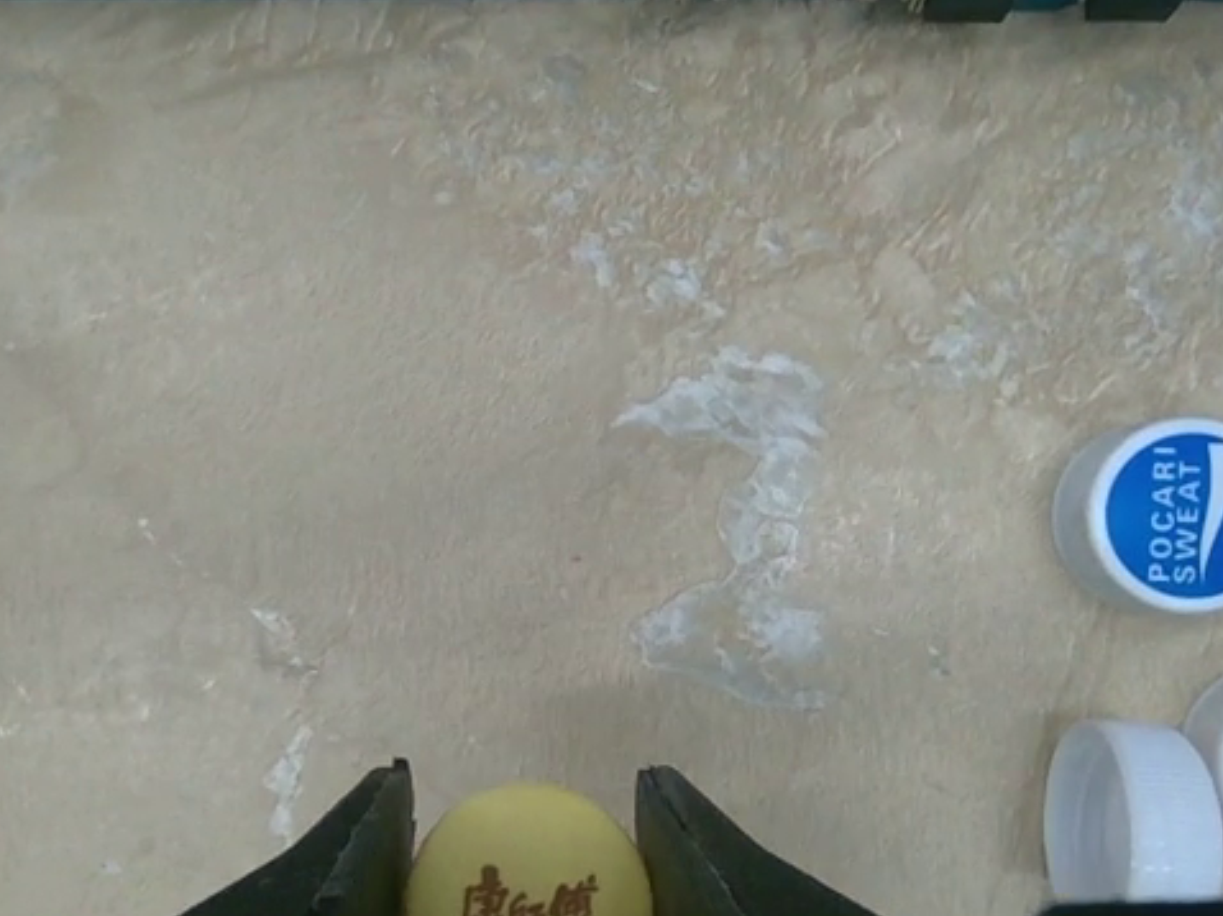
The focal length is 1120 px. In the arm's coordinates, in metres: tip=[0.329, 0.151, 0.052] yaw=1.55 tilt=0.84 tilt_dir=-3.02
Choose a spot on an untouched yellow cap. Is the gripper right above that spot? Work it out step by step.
Untouched yellow cap: at (525, 909)
Spot straight below the gripper: (523, 810)
Error right in the image ≈ 0.005 m
Error up in the image ≈ -0.006 m
Image right, in the arm's axes = (cos(yaw), sin(yaw)) = (cos(1.55), sin(1.55)) = (0.021, 1.000)
Image up, in the arm's axes = (-sin(yaw), cos(yaw)) = (-1.000, 0.021)
Move = error right × image right + error up × image up = 0.005 × (0.021, 1.000) + (-0.006) × (-1.000, 0.021) = (0.006, 0.005) m
Target = tip + move = (0.329, 0.151) + (0.006, 0.005) = (0.335, 0.156) m
Length of the move = √(0.006² + 0.005²) = 0.008 m
Lined up (within 0.02 m)? 0.008 < 0.02, so yes
